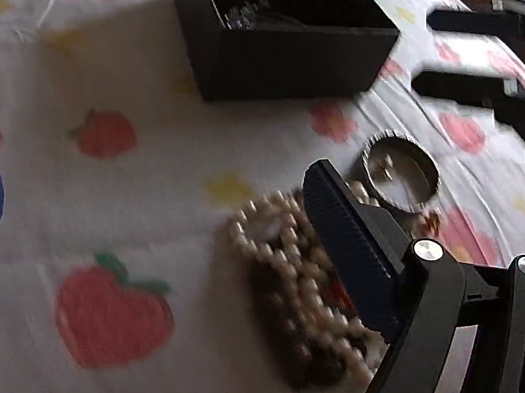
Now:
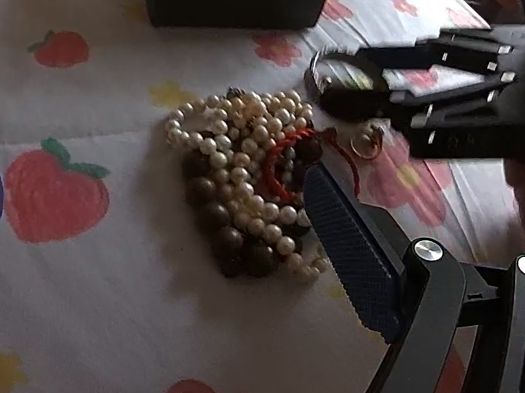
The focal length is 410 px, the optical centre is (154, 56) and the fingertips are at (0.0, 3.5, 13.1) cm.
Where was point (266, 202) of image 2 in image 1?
[335, 314]
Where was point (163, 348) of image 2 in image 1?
out of view
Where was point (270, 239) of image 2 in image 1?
[340, 354]
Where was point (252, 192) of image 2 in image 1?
[322, 305]
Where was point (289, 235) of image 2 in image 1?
[357, 346]
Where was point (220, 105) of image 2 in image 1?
[286, 207]
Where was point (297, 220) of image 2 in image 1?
[365, 330]
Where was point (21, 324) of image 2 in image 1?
out of view
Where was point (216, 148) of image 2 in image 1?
[287, 261]
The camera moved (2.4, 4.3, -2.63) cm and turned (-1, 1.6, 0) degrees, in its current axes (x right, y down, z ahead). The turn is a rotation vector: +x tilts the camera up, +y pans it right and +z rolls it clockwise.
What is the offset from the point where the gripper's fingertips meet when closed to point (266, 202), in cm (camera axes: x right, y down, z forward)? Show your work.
Match in image 1: (335, 314)
Lens distortion: too large to triangulate
Depth ~ 16.7 cm
Right of the camera ~ 4.9 cm
Down from the camera ~ 6.4 cm
Offset = (right, down, depth) - fingertips = (4.9, 6.4, 16.7) - (0.0, 3.5, 13.1) = (4.9, 2.9, 3.6) cm
Would closing now pinch that exact spot? no
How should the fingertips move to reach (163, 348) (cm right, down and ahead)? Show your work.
Match in image 1: out of view, so can't triangulate
Depth ~ 12.4 cm
Right of the camera ~ 0.3 cm
Down from the camera ~ 10.9 cm
Offset = (right, down, depth) - fingertips = (0.3, 10.9, 12.4) - (0.0, 3.5, 13.1) = (0.3, 7.4, -0.7) cm
Would closing now pinch that exact spot? no
